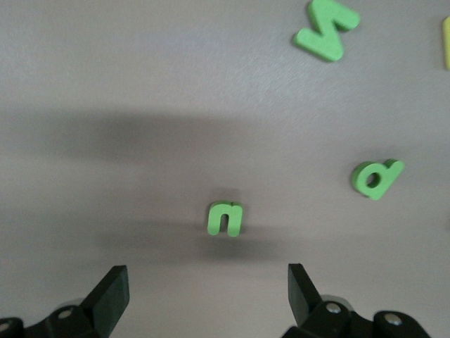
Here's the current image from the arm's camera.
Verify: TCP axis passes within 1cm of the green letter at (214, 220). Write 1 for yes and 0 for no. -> 0
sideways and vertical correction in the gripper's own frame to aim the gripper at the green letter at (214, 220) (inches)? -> right by 0.1in; up by 0.9in
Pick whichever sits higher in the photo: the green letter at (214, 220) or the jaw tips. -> the green letter at (214, 220)
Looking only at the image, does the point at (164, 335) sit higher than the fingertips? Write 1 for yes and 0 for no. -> 0
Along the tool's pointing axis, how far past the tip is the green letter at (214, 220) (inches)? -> 1.1in
